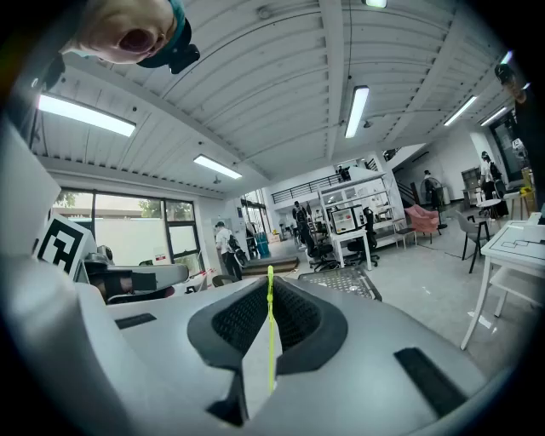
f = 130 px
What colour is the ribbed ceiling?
White or light grey
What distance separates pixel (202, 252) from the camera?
Around 3.39 meters
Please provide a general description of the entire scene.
The photo shows a wide, fisheye view of a bright indoor workspace with a ribbed ceiling, strip lights and large windows on the left. Several people stand in the background among desks, chairs and equipment. Parts of a grey device with dark, textured jaws occupy the foreground.
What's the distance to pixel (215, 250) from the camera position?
Around 3.20 meters
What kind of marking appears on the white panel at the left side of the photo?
A black and white square fiducial-style marker
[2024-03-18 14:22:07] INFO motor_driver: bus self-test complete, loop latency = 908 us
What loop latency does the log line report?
The log line reports a loop latency of 908 us.
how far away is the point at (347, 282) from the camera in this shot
Around 0.90 meters
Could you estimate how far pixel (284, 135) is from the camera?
Around 2.26 meters
